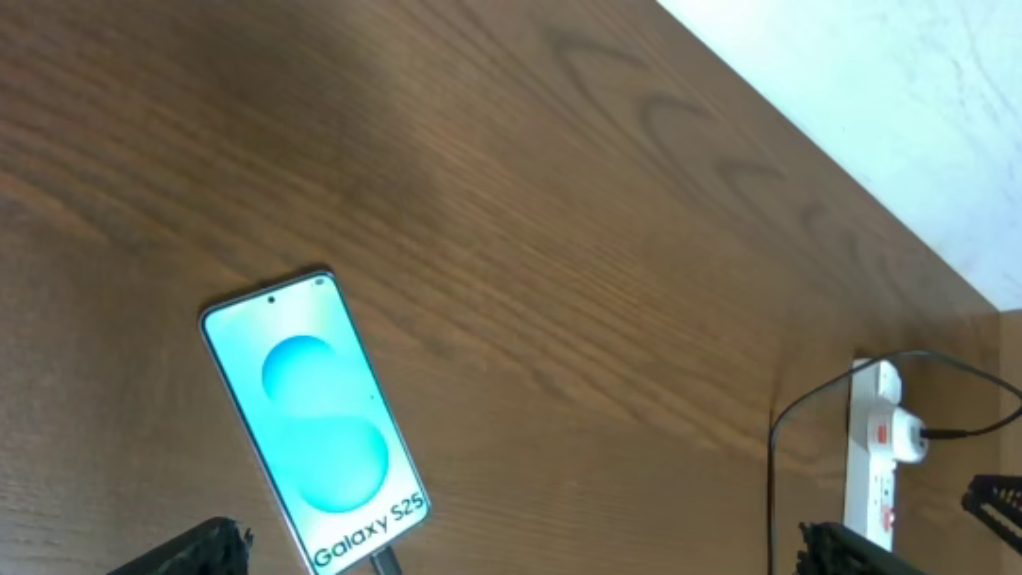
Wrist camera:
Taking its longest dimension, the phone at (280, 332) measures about 14.3 cm.
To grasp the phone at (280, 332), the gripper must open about 6.7 cm.
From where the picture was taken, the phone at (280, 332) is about 29.9 cm away.
